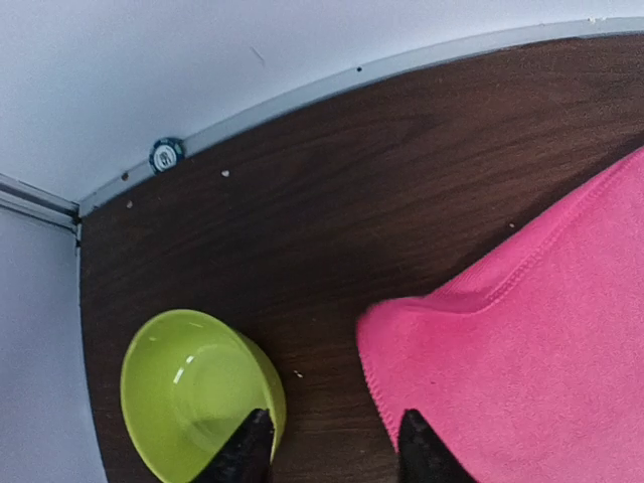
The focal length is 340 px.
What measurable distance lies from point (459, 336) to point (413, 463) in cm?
11.5

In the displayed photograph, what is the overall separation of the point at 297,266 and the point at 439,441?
15.7 centimetres

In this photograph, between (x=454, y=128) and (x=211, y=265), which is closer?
(x=454, y=128)

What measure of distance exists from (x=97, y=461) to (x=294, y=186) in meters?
0.331

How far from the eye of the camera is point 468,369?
17.3 centimetres

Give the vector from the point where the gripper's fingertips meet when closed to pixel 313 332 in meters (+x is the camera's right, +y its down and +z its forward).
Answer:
(-0.012, -0.003, 0.111)

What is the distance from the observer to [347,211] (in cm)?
21.5

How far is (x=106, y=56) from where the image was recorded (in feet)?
0.590

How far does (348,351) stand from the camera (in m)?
0.196

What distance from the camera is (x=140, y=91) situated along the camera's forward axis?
22.3 centimetres

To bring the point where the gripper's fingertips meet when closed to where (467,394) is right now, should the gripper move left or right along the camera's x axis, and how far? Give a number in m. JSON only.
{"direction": "right", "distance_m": 0.076}

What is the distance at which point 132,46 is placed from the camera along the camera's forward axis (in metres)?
0.182

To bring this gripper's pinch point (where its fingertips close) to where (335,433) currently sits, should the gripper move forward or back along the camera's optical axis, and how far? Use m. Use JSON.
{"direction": "forward", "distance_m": 0.093}

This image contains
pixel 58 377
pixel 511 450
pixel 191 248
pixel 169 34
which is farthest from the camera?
pixel 58 377

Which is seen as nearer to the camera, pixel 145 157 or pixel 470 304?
pixel 470 304

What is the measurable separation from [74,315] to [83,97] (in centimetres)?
26.1

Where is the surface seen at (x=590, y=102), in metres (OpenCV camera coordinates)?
(0.187, -0.108, 0.178)

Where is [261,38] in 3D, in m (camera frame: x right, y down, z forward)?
(-0.050, -0.155, 0.210)

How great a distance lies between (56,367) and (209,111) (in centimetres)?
32.8

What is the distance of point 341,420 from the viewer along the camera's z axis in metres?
0.187

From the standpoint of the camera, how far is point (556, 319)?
162mm

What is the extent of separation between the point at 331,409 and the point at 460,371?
0.080m

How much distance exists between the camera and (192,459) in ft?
0.588

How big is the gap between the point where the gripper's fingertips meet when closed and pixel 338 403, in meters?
0.104

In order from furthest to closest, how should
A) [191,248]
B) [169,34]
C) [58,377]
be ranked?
[58,377]
[191,248]
[169,34]

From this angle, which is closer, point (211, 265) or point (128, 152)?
point (211, 265)

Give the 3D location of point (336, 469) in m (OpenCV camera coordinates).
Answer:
(0.004, 0.135, 0.181)
